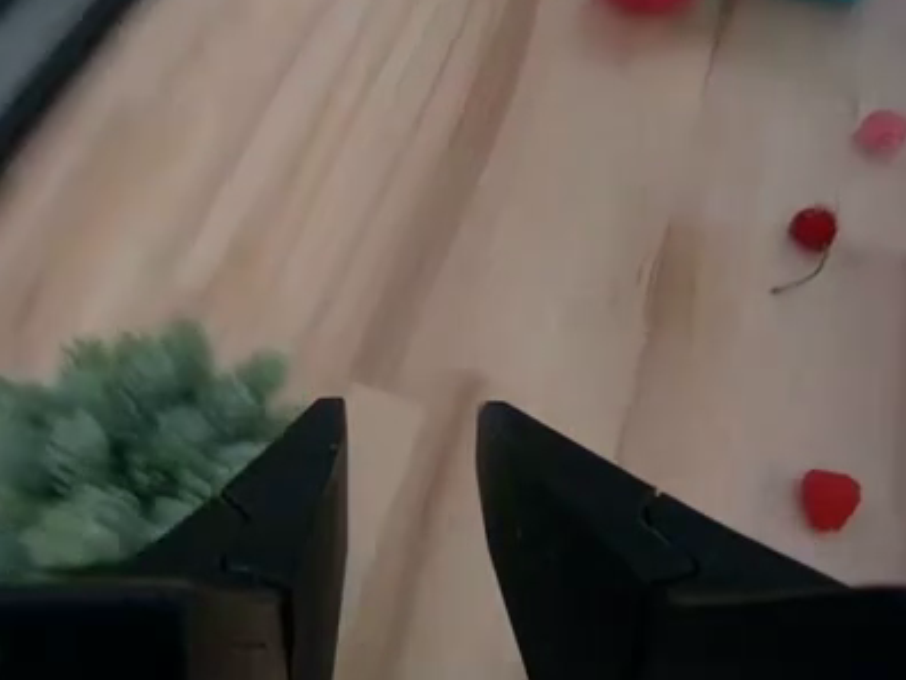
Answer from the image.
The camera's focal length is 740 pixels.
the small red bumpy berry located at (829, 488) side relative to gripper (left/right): Right.
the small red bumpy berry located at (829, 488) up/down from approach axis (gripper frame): Down by 13.5 cm.
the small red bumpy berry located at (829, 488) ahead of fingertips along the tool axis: 19.1 cm.
